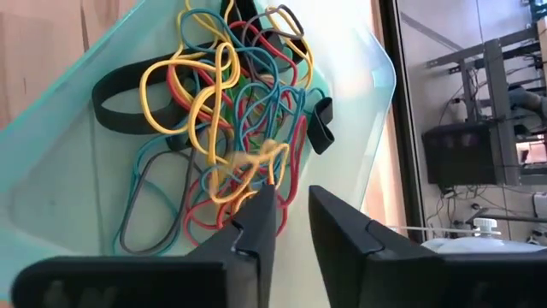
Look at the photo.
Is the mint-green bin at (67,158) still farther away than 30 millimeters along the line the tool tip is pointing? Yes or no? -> yes
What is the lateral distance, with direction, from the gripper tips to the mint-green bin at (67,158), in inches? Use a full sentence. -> Lining my fingers up with the mint-green bin at (67,158) takes a sideways move of 4.8 inches to the left.
